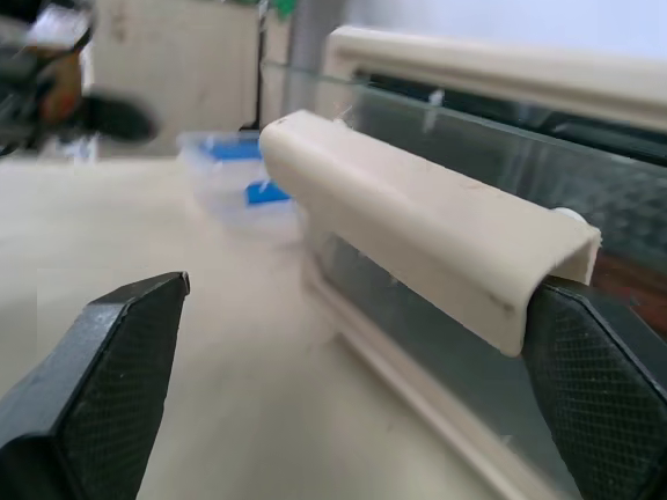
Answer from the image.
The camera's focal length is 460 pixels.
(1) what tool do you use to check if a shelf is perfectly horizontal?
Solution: a spirit level
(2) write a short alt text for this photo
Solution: a gripper with dark textured fingers beside a glass-walled container with plastic trim.
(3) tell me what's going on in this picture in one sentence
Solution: two black gripper fingers are close to a cream plastic piece on the edge of a glass panel, with a clear plastic box and some blurry equipment behind.
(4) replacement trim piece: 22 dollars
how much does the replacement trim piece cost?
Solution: 22 dollars
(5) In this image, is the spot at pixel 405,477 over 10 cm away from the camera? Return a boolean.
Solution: True
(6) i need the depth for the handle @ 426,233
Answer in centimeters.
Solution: 10.1
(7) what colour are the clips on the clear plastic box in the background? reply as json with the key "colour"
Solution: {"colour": "blue"}
